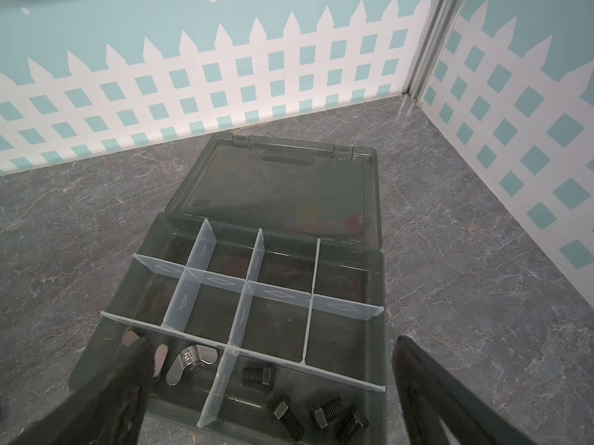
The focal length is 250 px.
### Move the jaws to point at the black screws: how far each way in inches?
2.1 inches to the right, 7.1 inches down

### Compute the distance along the gripper's forward axis from the finger tips to the black screws. (Unit: inches)
3.0 inches

